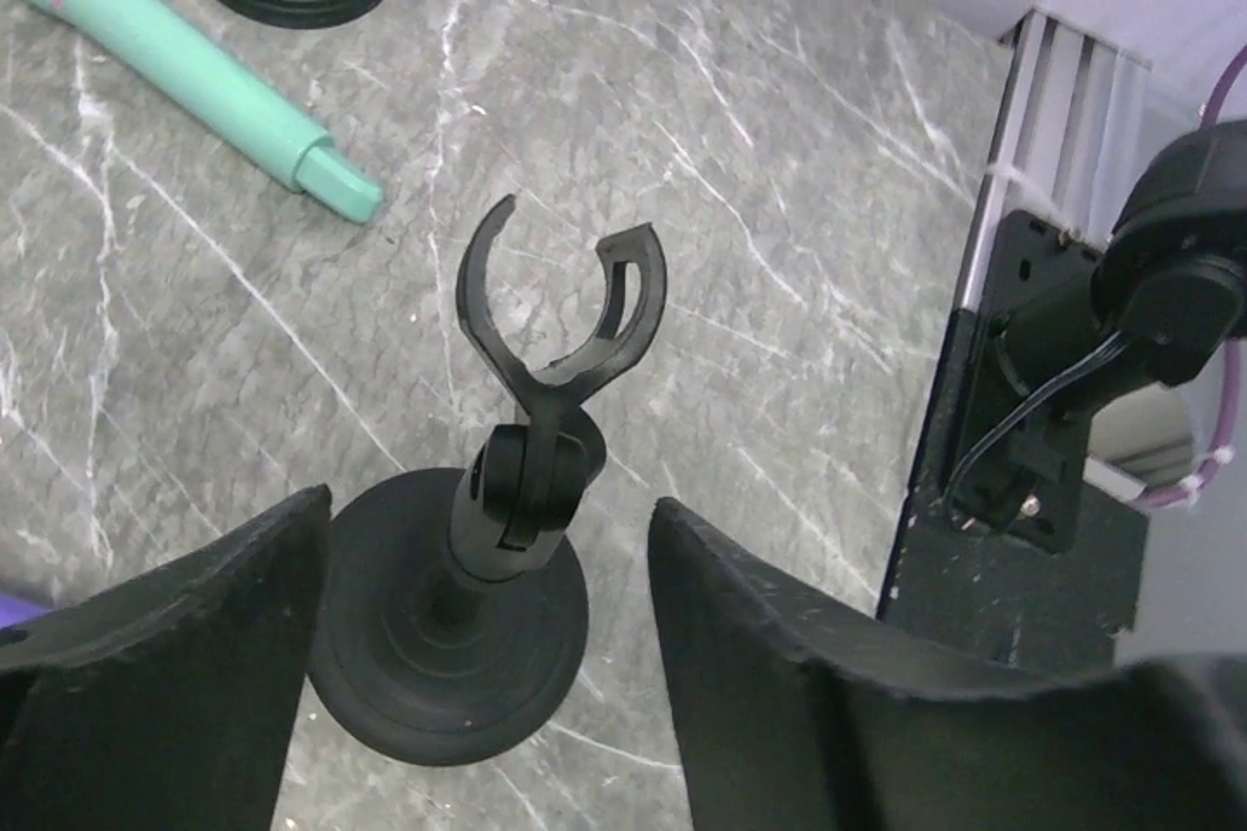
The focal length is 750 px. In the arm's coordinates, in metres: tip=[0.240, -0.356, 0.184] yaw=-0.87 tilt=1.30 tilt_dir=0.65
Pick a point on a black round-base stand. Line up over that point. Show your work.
Black round-base stand: at (442, 670)
Going straight down, the gripper lands at: (488, 507)
Error right in the picture ≈ 0.006 m, after correcting for the viewing angle (in raw pixels, the point is left of the landing spot)
Error up in the picture ≈ -0.018 m
Picture right, in the arm's axes = (cos(yaw), sin(yaw)) = (cos(-0.87), sin(-0.87)) = (0.645, -0.764)
Picture up, in the arm's axes = (-sin(yaw), cos(yaw)) = (0.764, 0.645)
Move = error right · picture right + error up · picture up = 0.006 · (0.645, -0.764) + (-0.018) · (0.764, 0.645) = (-0.010, -0.016) m
Target = tip + move = (0.240, -0.356) + (-0.010, -0.016) = (0.230, -0.372) m
Distance to move = √((-0.010)² + (-0.016)²) = 0.019 m
Lined up before moving (within 0.02 m)? 0.019 < 0.02, so yes
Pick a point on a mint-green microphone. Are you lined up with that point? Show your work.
Mint-green microphone: at (274, 142)
Going straight down, the gripper lands at: (488, 507)
Error right in the picture ≈ -0.083 m
Error up in the picture ≈ 0.204 m
Picture right, in the arm's axes = (cos(yaw), sin(yaw)) = (cos(-0.87), sin(-0.87)) = (0.645, -0.764)
Picture up, in the arm's axes = (-sin(yaw), cos(yaw)) = (0.764, 0.645)
Move = error right · picture right + error up · picture up = -0.083 · (0.645, -0.764) + 0.204 · (0.764, 0.645) = (0.102, 0.195) m
Target = tip + move = (0.240, -0.356) + (0.102, 0.195) = (0.342, -0.161) m
Distance to move = √(0.102² + 0.195²) = 0.220 m
Lined up (within 0.02 m)? 0.220 ≥ 0.02, so no
